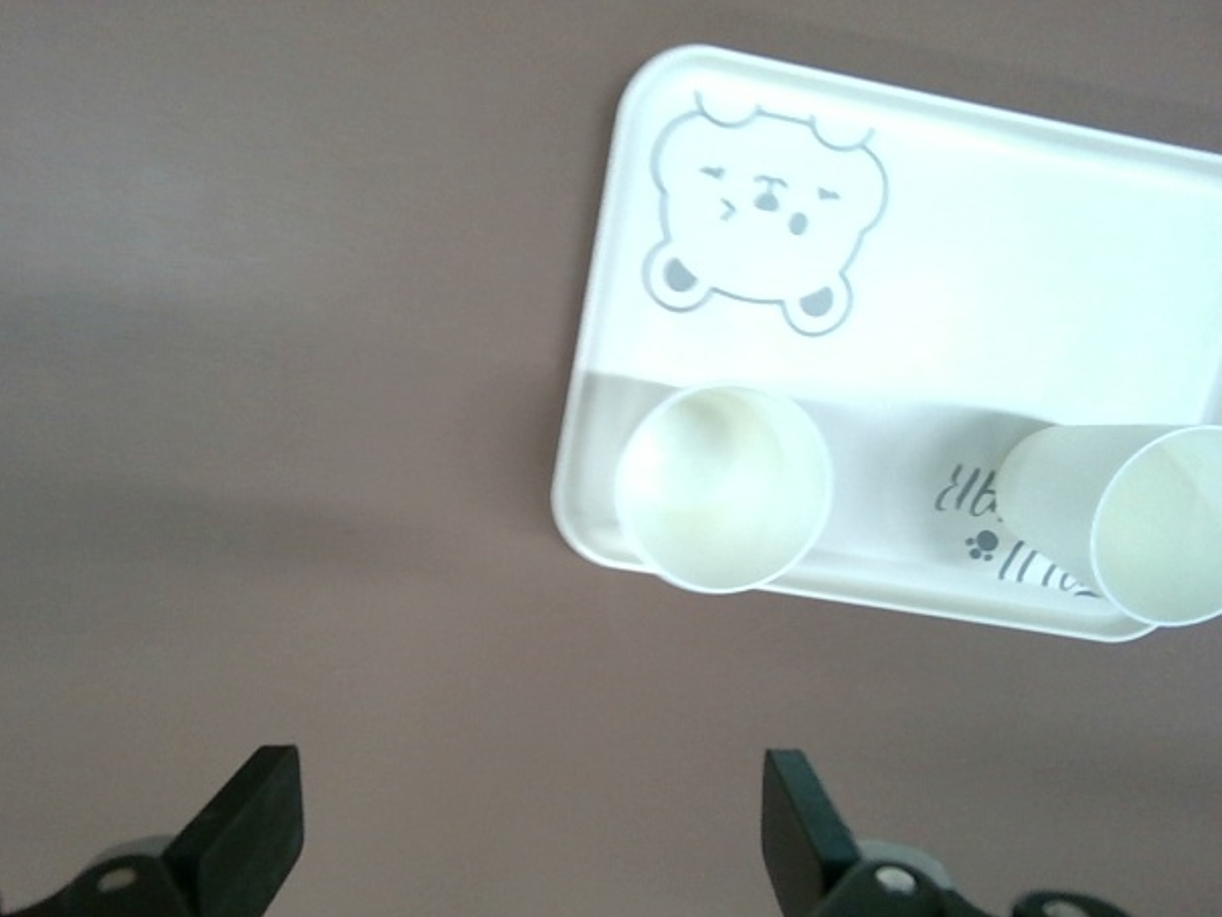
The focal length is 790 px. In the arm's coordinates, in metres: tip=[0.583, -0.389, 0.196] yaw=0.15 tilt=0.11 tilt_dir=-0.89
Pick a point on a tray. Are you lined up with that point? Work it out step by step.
Tray: pixel (959, 278)
Spot straight below the gripper: (534, 550)
Gap right in the image: about 0.193 m
Gap up in the image: about 0.119 m
Image right, in the arm's axes = (cos(yaw), sin(yaw)) = (cos(0.15), sin(0.15)) = (0.989, 0.149)
Image up, in the arm's axes = (-sin(yaw), cos(yaw)) = (-0.149, 0.989)
Move = gap right * image right + gap up * image up = 0.193 * (0.989, 0.149) + 0.119 * (-0.149, 0.989) = (0.173, 0.146) m
Goal = tip + move = (0.583, -0.389) + (0.173, 0.146) = (0.756, -0.243) m
Length of the move = sqrt(0.173^2 + 0.146^2) = 0.226 m
Lined up (within 0.02 m)? 0.226 >= 0.02, so no
